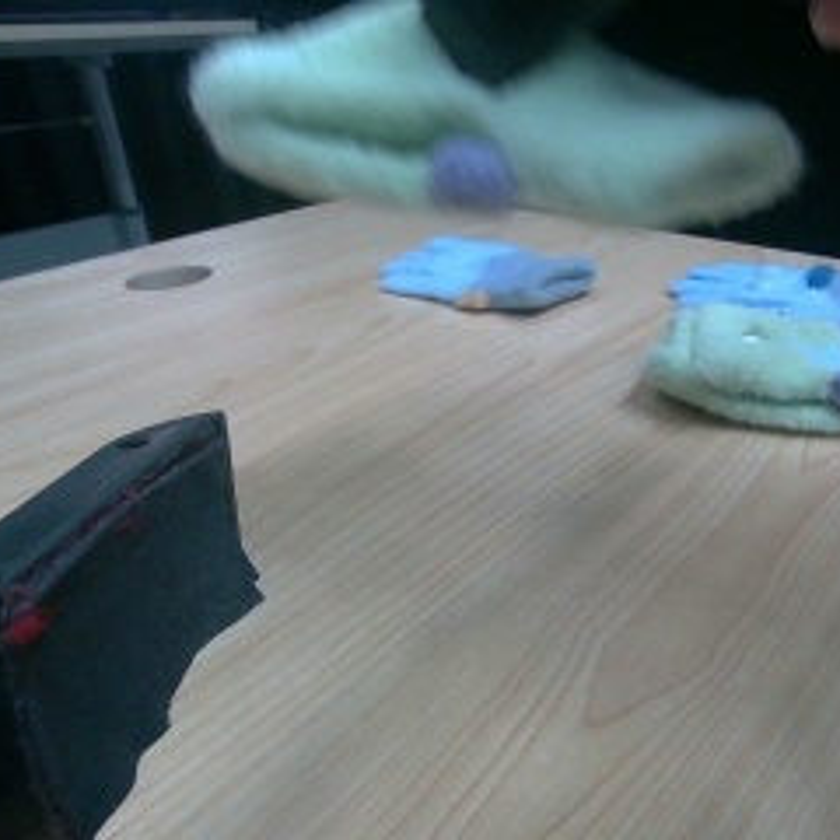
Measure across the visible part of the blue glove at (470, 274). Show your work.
True span ≈ 12.1 cm
Edges: (383, 274), (593, 274)
Span in the image = 593 - 383 = 210 px
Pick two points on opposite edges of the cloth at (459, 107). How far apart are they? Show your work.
True span ≈ 11.7 cm
Edges: (190, 85), (790, 135)
Span in the image = √((790 - 190)² + (135 - 85)²) = 602 px
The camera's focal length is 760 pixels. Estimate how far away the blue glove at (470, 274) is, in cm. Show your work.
Distance from the camera = focal length · true span / span in the image = 760 · 12.1 / 210 = 43.8 cm
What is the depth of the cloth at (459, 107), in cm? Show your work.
Distance from the camera = focal length · true span / span in the image = 760 · 11.7 / 602 = 14.8 cm
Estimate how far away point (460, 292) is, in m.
0.399
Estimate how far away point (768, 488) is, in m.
0.242
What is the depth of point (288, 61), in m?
0.148
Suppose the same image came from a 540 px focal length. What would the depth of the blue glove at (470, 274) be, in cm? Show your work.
Distance from the camera = focal length · true span / span in the image = 540 · 12.1 / 210 = 31.1 cm
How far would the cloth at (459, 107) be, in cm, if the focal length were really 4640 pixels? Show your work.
Distance from the camera = focal length · true span / span in the image = 4640 · 11.7 / 602 = 90.2 cm
